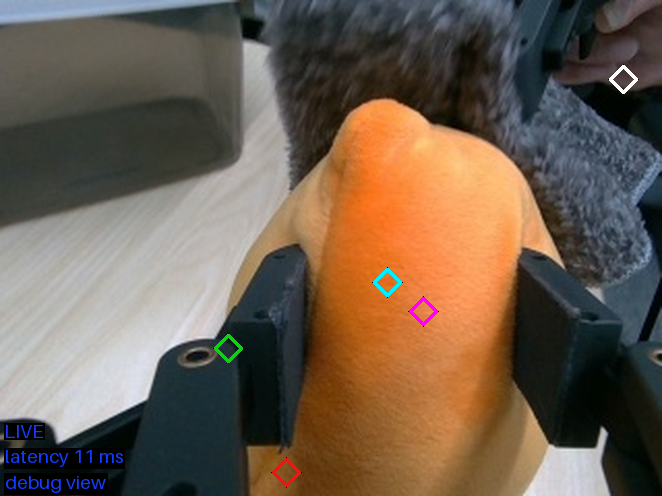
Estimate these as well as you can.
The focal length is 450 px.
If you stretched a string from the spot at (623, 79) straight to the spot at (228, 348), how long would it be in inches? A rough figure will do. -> approximately 9in
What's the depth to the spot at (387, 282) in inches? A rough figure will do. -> approximately 3in
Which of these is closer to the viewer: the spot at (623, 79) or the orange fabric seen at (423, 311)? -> the orange fabric seen at (423, 311)
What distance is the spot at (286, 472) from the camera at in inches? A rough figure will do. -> approximately 3in
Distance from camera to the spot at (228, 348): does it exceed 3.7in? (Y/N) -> N
